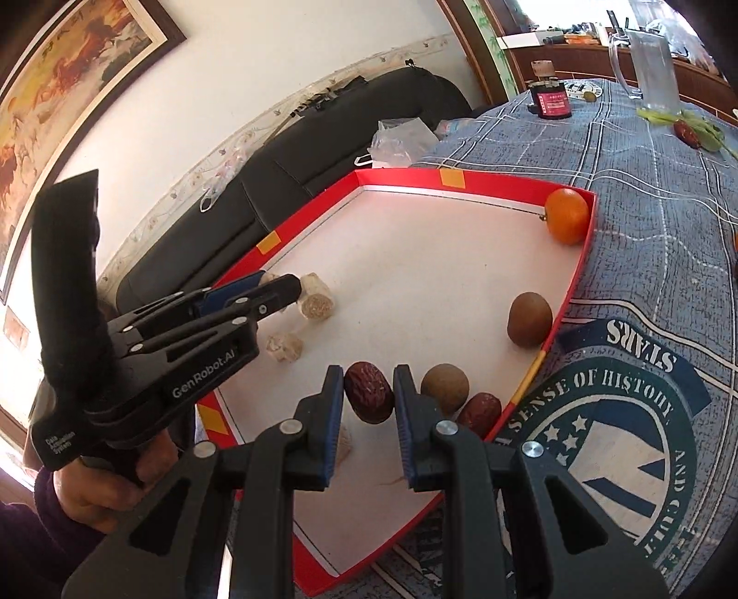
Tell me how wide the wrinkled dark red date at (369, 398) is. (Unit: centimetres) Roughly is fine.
About 2 centimetres, judging by the image.
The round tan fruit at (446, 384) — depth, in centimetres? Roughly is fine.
Roughly 11 centimetres.
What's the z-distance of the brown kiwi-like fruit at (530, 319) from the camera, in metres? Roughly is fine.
Looks like 0.11 metres.
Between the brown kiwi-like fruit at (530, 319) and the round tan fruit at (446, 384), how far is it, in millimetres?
Roughly 48 millimetres in a straight line.
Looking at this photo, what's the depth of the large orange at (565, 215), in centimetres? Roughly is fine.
It's 13 centimetres away.
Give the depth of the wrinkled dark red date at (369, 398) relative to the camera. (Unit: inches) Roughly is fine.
The wrinkled dark red date at (369, 398) sits about 4 inches away.
